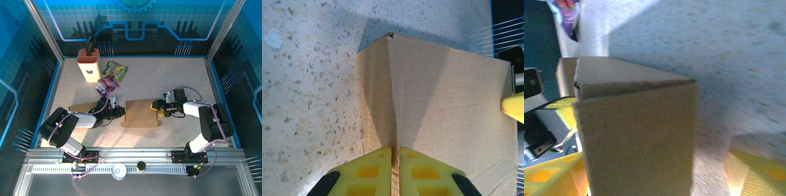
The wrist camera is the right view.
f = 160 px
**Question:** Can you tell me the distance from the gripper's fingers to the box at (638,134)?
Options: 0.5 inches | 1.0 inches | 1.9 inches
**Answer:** 1.0 inches

